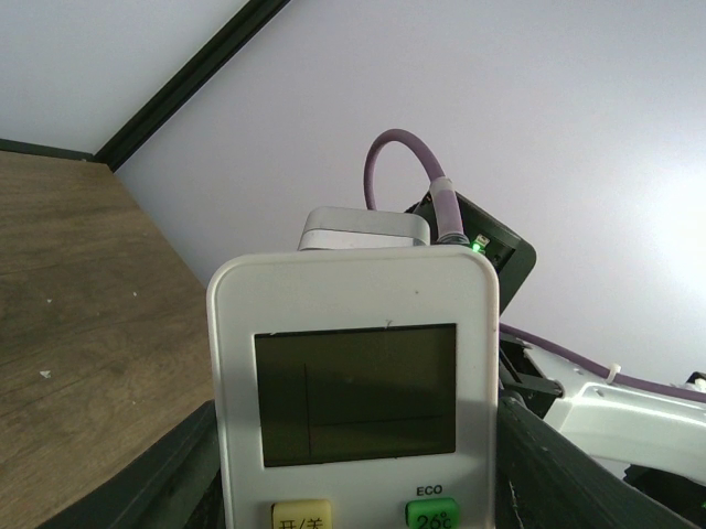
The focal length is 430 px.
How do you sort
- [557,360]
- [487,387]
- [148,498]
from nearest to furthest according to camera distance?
[148,498]
[487,387]
[557,360]

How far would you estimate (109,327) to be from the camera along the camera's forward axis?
47.1 centimetres

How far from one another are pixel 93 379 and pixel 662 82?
2.660 feet

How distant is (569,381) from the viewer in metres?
0.283

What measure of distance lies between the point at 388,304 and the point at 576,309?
67.9 centimetres

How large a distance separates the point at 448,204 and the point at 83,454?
37.8 centimetres

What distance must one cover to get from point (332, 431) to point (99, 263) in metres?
0.540

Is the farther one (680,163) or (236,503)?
(680,163)

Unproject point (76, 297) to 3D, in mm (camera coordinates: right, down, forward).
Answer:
(-303, 31, 461)

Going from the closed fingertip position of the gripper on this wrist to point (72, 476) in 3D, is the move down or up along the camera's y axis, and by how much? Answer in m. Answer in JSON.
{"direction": "down", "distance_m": 0.131}

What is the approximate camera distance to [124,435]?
15.77 inches

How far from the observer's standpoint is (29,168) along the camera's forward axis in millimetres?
529

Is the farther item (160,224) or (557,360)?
(160,224)

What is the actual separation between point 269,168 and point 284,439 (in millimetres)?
670

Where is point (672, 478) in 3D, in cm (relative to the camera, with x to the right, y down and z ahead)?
(25.6, 17.1, 34.7)

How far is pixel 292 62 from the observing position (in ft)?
2.234

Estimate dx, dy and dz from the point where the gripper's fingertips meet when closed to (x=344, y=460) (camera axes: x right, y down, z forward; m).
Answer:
(-0.003, 0.002, -0.012)

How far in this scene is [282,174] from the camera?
0.707 meters

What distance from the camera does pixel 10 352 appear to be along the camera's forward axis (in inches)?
14.31

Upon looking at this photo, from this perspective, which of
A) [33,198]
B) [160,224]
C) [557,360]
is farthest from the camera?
[160,224]

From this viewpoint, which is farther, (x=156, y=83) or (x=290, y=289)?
(x=156, y=83)

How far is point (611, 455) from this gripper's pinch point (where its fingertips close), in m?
0.278

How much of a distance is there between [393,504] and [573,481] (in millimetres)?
36

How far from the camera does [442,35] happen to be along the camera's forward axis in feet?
2.113

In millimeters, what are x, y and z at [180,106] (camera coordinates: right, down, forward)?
(-293, -269, 711)

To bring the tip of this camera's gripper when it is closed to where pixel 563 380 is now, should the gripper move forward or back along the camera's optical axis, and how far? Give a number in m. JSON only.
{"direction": "forward", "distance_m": 0.187}

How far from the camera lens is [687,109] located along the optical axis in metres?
0.611
